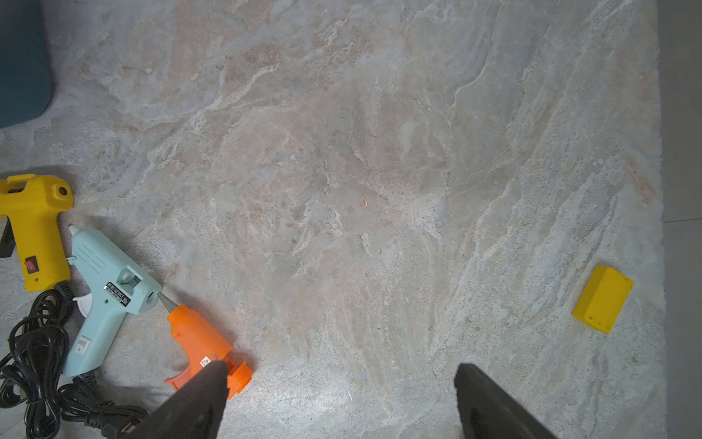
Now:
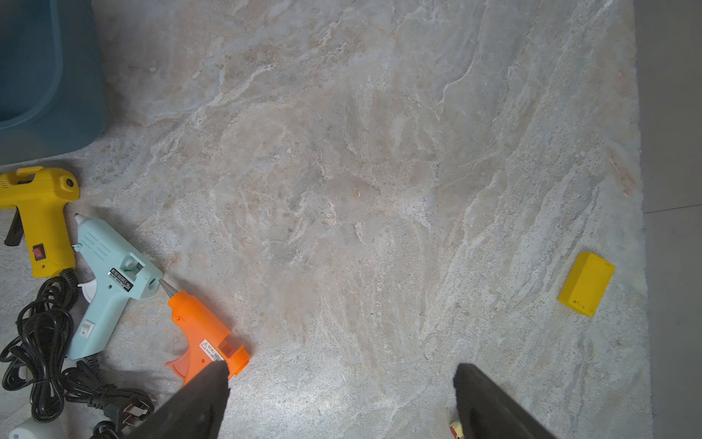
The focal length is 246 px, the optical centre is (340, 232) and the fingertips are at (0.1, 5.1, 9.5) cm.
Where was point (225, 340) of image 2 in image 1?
[227, 356]
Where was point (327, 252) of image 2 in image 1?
[333, 264]
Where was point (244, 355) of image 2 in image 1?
[246, 371]
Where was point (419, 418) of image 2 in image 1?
[427, 436]
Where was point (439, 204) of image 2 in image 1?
[449, 214]
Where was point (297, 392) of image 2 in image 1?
[301, 409]
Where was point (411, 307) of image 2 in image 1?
[420, 321]
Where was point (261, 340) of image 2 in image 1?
[264, 356]
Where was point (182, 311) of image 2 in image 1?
[182, 327]
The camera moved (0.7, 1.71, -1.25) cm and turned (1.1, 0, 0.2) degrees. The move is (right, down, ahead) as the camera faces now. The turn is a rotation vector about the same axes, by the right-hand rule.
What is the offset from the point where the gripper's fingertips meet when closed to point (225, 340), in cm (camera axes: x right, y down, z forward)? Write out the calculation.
In image 1: (227, 356)
Lens distortion: small
Corrected for the turn = (227, 356) rotated by (-1.1, 0, -0.2) degrees = (226, 362)
Shift in y = 362 - 340 = 22 px
Pixels from centre = 362 - 232 = 130 px
Depth = (focal length * move down - pixels from centre * move ahead) / shift = (246 * 1.71 - 130 * (-1.25)) / 22 = (420.66 - (-162.5)) / 22 = 583.16 / 22 = 26.5 cm
Right of the camera ≈ -12.3 cm
Down from the camera ≈ 10.8 cm
Offset = (right, down, depth) - fingertips = (-12.3, 10.8, 26.5) - (0.1, 5.1, 9.5) = (-12.4, 5.7, 17.0) cm
Between the fingers? no
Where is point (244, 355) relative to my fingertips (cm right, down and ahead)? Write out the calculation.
In image 1: (246, 371)
Lens distortion: small
Corrected for the turn = (246, 371) rotated by (-1.1, 0, -0.2) degrees = (245, 378)
Shift in y = 378 - 355 = 23 px
Pixels from centre = 378 - 232 = 146 px
Depth = (focal length * move down - pixels from centre * move ahead) / shift = (246 * 1.71 - 146 * (-1.25)) / 23 = (420.66 - (-182.5)) / 23 = 603.16 / 23 = 26.2 cm
Right of the camera ≈ -10.2 cm
Down from the camera ≈ 12.1 cm
Offset = (right, down, depth) - fingertips = (-10.2, 12.1, 26.2) - (0.1, 5.1, 9.5) = (-10.3, 7.0, 16.7) cm
Between the fingers? no
